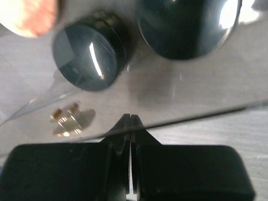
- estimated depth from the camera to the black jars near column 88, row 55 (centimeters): 9.8
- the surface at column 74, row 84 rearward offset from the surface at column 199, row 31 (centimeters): 3.8
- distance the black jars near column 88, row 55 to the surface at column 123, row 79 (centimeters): 5.4
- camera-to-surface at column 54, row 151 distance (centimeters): 3.4
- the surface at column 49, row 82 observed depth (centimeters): 17.5
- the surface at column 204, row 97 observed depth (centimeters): 13.6
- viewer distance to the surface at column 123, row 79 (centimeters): 14.8
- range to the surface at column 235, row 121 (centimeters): 14.0
